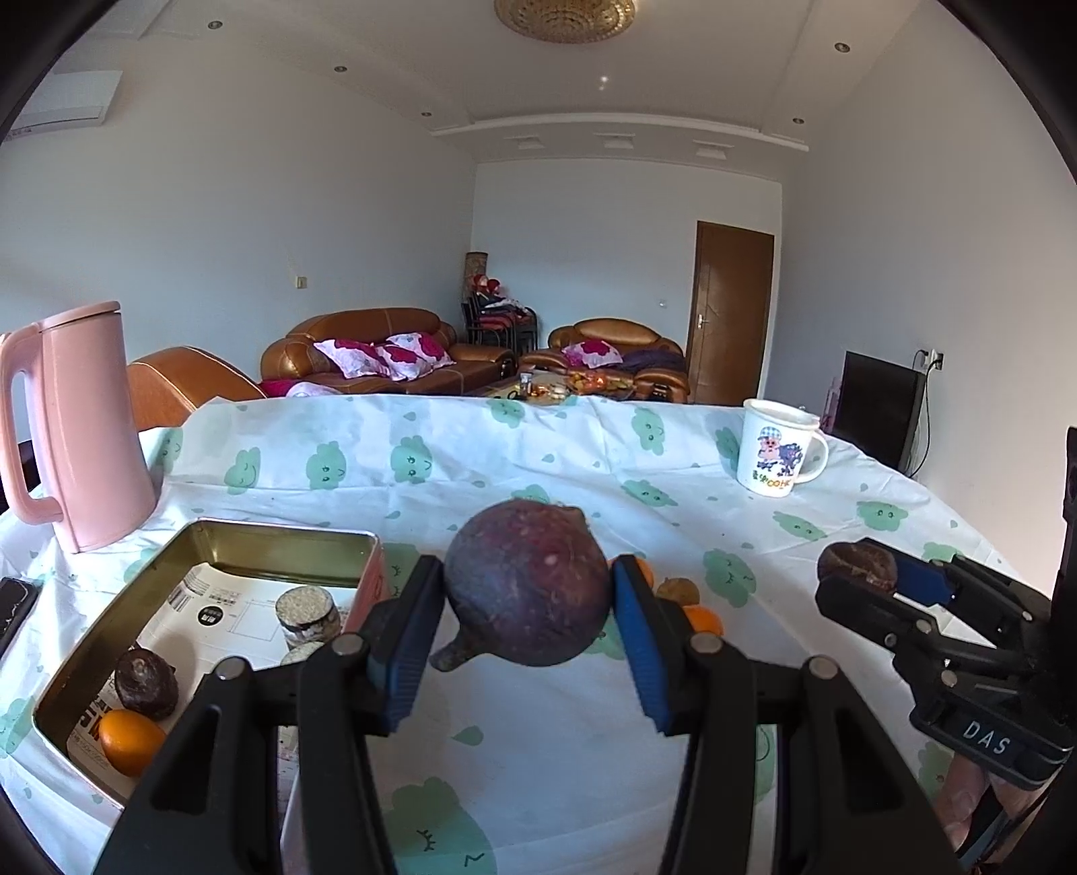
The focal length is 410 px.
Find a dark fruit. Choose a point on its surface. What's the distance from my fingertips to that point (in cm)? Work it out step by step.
Where the fingertips would meet: at (526, 567), depth ≈ 13.1 cm
Dark fruit: at (529, 587), depth ≈ 9.6 cm
Ahead = object depth − fingertip depth = 9.6 − 13.1 = -3.5 cm
Right of the fingertips ≈ 0.1 cm
Down from the fingertips ≈ -0.4 cm
Total distance = √(ahead² + right² + down²) = √((-3.5)² + 0.1² + (-0.4)²) = 3.5 cm
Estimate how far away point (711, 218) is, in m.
3.600
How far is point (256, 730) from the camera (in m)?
0.052
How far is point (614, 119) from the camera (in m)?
2.740
